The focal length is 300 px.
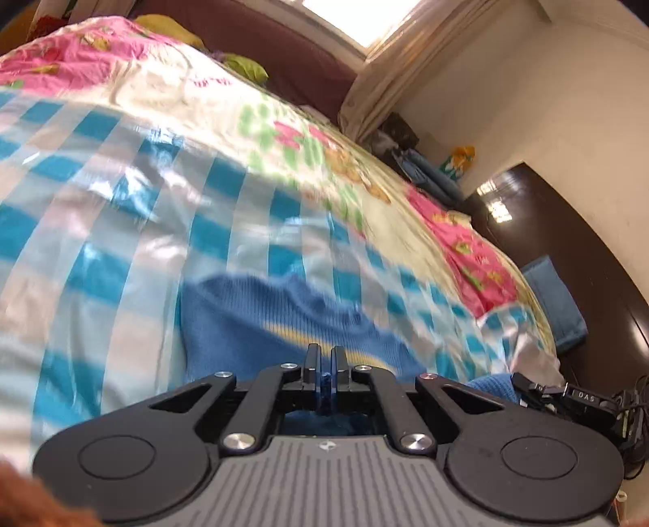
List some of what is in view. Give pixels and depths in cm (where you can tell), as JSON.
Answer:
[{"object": "shiny blue-and-white checked plastic sheet", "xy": [101, 211], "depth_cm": 24.1}, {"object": "small blue knitted garment", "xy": [259, 316]}]

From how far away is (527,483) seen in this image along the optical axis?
0.129 feet

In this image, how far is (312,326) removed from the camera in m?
0.35

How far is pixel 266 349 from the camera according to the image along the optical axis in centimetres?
27.6

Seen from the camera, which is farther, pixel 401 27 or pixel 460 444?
pixel 401 27

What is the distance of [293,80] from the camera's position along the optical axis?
1.61 m

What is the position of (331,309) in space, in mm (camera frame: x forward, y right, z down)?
(379, 5, 35)

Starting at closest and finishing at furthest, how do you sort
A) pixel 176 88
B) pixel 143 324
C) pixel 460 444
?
pixel 460 444
pixel 143 324
pixel 176 88

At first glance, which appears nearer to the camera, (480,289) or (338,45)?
(480,289)

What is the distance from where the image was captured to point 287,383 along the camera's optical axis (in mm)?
102

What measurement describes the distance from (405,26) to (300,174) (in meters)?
1.79

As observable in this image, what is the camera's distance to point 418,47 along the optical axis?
150.0 centimetres

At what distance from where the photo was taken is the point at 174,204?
0.32m

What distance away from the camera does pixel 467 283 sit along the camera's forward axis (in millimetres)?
916

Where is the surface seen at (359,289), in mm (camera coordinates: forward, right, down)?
(480, 52, 12)

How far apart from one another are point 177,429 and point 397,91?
2171 millimetres

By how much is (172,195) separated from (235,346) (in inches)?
8.08

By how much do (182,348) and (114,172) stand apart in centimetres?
22.9
